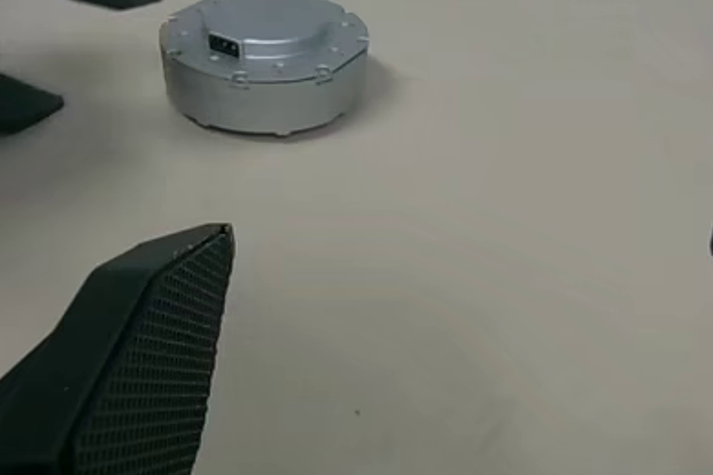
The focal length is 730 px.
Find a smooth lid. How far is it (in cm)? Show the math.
Pixel: (264, 21)
Endpoints: (163, 63), (366, 63)
Apparent size = 366 − 163 = 203 px
Actual size ≈ 8.6 cm
Depth = focal length × actual size ÷ apparent size = 730 × 8.6 ÷ 203 = 30.9 cm
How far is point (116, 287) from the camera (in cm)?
7.5
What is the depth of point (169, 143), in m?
0.299
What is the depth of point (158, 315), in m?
0.075
